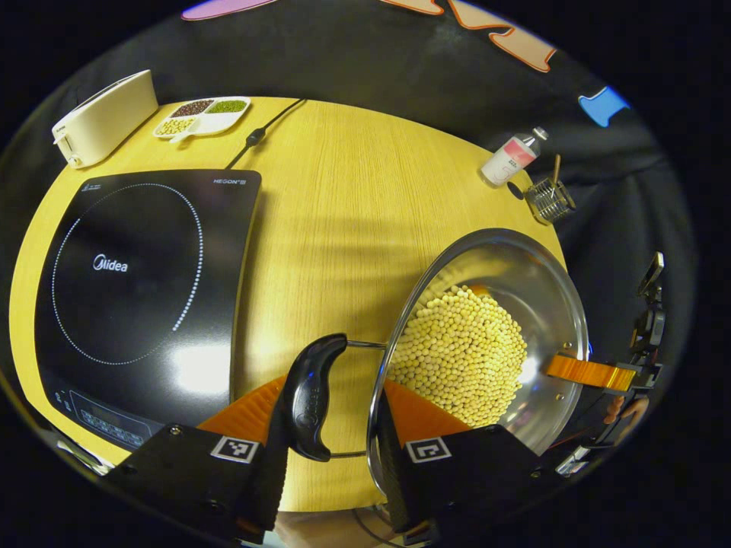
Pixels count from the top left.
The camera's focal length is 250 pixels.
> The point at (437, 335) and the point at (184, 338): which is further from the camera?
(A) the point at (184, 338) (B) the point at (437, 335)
(B) the point at (437, 335)
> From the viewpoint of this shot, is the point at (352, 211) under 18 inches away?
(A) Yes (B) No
(A) Yes
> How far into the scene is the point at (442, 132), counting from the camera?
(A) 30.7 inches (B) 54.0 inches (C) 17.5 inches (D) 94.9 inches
(C) 17.5 inches
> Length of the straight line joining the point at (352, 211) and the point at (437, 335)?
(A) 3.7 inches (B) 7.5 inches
(B) 7.5 inches
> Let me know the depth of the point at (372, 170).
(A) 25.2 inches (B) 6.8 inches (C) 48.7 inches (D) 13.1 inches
(D) 13.1 inches
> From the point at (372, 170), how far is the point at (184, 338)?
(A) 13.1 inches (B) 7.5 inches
(A) 13.1 inches
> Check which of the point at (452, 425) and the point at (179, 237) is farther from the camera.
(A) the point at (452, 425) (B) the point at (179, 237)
(B) the point at (179, 237)
